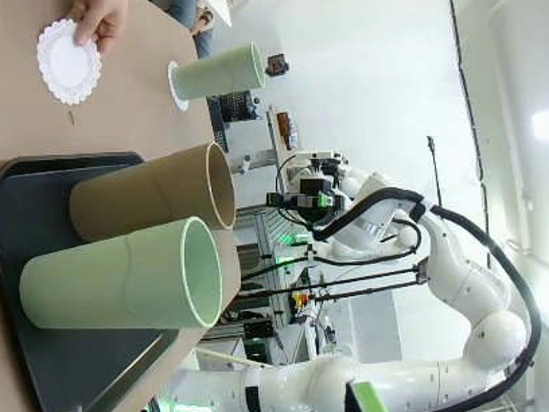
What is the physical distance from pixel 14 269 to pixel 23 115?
149mm

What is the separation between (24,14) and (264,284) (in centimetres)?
196.3

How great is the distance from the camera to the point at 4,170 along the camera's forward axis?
35.6 centimetres

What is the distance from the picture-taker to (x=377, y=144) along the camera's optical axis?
3264mm

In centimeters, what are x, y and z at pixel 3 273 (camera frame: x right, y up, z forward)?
(-21.2, -5.3, 33.9)

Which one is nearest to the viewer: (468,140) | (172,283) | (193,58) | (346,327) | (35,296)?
(172,283)

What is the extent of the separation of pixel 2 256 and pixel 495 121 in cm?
405.1

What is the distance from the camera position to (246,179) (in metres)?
2.807

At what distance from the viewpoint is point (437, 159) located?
10.743 ft

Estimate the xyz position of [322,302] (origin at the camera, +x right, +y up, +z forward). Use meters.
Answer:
(0.279, -0.548, 2.758)

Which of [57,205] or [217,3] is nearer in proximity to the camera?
[57,205]

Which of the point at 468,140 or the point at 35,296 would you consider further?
the point at 468,140

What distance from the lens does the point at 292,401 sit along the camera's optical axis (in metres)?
0.896

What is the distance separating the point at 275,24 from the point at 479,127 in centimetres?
187.2

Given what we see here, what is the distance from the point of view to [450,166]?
3291 mm

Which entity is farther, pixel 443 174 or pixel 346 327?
pixel 443 174

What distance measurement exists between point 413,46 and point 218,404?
2.888m

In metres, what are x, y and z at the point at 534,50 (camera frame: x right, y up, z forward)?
(1.951, 1.149, 3.158)

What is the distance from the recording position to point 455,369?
0.900m

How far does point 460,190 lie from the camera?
332.9 cm

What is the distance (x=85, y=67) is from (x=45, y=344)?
33.1cm

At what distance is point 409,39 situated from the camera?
123.46 inches

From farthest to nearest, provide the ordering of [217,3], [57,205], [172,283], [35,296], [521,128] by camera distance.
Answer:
[521,128]
[217,3]
[57,205]
[35,296]
[172,283]
